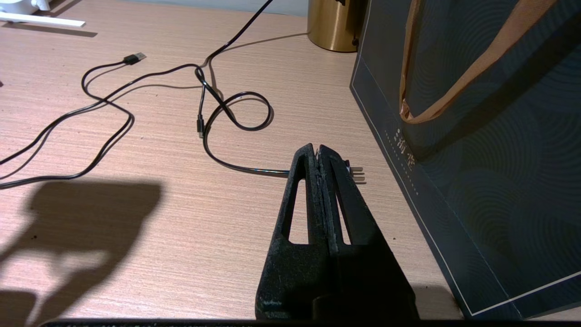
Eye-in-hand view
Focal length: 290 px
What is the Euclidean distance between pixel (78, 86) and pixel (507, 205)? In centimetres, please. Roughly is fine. About 54 centimetres
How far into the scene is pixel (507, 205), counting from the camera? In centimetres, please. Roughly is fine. About 20 centimetres
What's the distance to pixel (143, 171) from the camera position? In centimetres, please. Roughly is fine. About 34 centimetres
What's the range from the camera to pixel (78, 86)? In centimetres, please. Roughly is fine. About 43 centimetres
